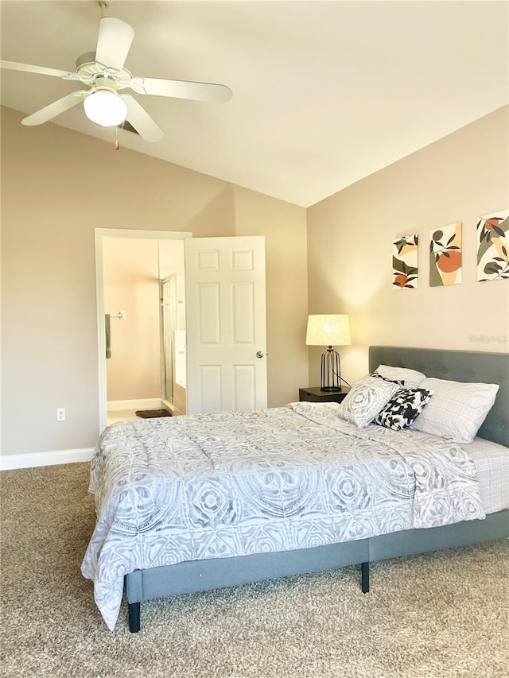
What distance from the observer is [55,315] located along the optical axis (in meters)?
4.29

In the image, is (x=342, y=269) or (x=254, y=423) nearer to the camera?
(x=254, y=423)

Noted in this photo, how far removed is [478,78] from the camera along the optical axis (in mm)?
2467

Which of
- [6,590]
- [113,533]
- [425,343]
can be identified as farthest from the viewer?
[425,343]

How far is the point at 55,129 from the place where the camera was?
426 cm

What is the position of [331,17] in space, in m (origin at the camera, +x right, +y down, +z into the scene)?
(0.37, -1.56, 2.22)

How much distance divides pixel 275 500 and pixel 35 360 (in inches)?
121

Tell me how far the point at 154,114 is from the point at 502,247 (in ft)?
8.95

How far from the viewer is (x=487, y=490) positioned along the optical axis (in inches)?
94.7

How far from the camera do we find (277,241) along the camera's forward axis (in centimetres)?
496

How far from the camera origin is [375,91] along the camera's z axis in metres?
2.76

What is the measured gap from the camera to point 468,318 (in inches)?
116

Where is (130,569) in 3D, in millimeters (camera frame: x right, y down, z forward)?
(-500, 933, 1858)

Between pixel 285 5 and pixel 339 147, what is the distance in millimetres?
1434

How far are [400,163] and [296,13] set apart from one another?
158cm

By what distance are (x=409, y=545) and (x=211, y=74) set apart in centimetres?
297

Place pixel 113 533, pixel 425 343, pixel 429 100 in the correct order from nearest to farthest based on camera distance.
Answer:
pixel 113 533, pixel 429 100, pixel 425 343

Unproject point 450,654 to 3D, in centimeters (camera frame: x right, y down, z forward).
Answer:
(76, 122, 177)

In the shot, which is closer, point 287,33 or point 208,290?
point 287,33

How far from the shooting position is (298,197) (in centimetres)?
476

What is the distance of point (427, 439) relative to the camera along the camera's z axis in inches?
101

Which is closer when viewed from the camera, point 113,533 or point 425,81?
point 113,533

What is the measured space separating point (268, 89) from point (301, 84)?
23 centimetres
